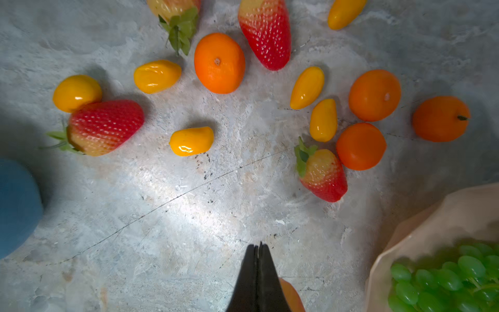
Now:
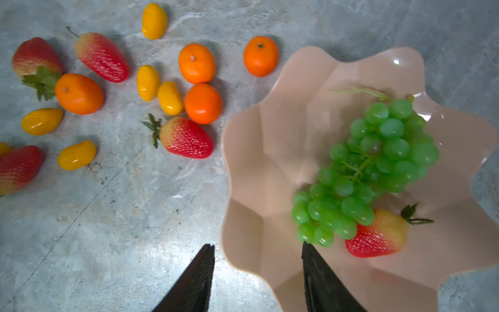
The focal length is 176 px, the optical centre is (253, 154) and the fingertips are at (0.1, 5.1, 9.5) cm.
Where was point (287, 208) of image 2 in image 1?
[383, 276]
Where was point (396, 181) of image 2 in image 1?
out of view
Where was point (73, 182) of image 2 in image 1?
[171, 164]
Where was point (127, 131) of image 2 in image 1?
[252, 130]
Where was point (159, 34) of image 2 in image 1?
[342, 26]
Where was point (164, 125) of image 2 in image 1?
[313, 155]
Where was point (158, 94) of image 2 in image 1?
[314, 109]
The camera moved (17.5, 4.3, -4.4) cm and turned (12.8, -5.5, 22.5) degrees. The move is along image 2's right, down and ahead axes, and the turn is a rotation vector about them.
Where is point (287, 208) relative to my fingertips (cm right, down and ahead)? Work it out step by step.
Same point in image 1: (383, 276)
Lens distortion: small
Without the rotation = (383, 276) rotated by (-12.8, 5.5, -22.5) degrees = (497, 276)
Parallax in x = 497 - 287 = 210 px
Pixels from centre = 497 - 253 = 244 px
Depth = (focal length · move right - pixels from centre · move ahead) / parallax = (176 · 17.5 - 244 · (-4.4)) / 210 = (3080 - (-1073.6)) / 210 = 4153.6 / 210 = 19.8 cm
Right of the camera ≈ 3.8 cm
Down from the camera ≈ 5.7 cm
Offset = (right, down, depth) - fingertips = (3.8, 5.7, 19.8) - (0.1, 5.1, 9.5) = (3.7, 0.6, 10.3) cm
Would closing now pinch that exact spot? no
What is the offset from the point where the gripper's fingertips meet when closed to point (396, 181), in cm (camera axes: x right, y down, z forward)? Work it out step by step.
Same point in image 1: out of view, so can't triangulate
Depth ≈ 15.9 cm
Right of the camera = (x - centre x) · depth / focal length = (396 - 253) · 15.9 / 176 = 12.9 cm
Down from the camera = (y - centre y) · depth / focal length = (181 - 154) · 15.9 / 176 = 2.4 cm
Offset = (right, down, depth) - fingertips = (12.9, 2.4, 15.9) - (0.1, 5.1, 9.5) = (12.8, -2.7, 6.4) cm
Would closing now pinch that exact spot? no
